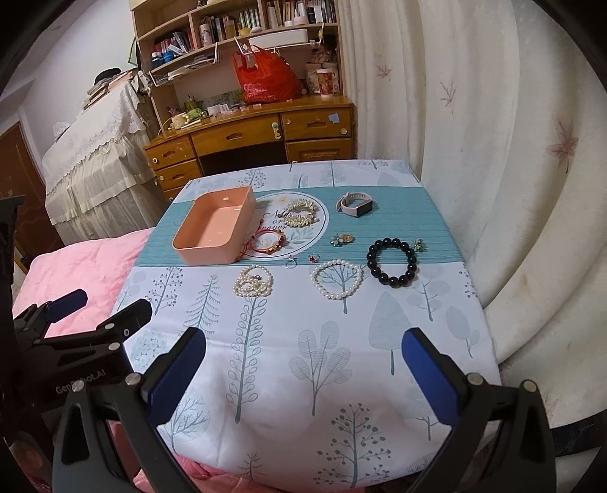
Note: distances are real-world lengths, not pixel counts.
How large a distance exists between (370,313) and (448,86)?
1.296ft

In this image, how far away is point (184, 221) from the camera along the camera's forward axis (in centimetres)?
42.2

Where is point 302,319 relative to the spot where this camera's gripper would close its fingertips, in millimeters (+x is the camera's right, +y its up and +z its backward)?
(-3, -41, -176)

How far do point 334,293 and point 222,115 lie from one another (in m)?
1.205

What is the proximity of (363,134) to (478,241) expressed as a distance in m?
0.734

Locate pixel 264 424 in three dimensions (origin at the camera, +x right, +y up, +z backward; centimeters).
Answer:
(-4.6, -18.7, -21.7)

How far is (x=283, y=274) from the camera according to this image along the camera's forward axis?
0.360 meters

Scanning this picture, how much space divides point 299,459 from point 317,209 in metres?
0.422

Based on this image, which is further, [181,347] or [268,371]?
[268,371]

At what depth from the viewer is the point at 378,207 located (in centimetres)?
44.2

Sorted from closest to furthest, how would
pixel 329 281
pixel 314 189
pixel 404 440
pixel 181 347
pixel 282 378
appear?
1. pixel 181 347
2. pixel 404 440
3. pixel 282 378
4. pixel 329 281
5. pixel 314 189

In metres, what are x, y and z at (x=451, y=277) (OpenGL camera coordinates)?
(0.231, -0.025, -0.313)

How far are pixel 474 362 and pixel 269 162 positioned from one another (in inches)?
48.93

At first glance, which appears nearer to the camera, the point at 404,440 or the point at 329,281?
the point at 404,440

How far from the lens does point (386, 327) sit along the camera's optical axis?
0.281 meters

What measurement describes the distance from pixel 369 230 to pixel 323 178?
0.210 m

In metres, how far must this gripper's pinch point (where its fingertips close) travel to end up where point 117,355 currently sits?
0.106

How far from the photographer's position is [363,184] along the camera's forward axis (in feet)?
1.651

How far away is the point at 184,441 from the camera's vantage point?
19.8 centimetres

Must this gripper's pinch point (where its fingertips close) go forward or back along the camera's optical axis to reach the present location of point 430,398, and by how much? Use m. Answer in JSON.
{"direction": "back", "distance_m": 0.055}

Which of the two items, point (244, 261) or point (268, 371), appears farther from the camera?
point (244, 261)

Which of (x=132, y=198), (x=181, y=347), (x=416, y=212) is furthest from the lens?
(x=132, y=198)

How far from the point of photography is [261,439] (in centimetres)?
20.5

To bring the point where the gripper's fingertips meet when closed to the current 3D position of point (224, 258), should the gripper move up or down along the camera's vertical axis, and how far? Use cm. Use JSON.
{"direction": "up", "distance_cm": 4.1}

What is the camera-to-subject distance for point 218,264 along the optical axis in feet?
1.284

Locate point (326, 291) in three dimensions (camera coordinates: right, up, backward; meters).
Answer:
(0.030, -0.043, -0.323)

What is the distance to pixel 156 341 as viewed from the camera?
0.986 ft
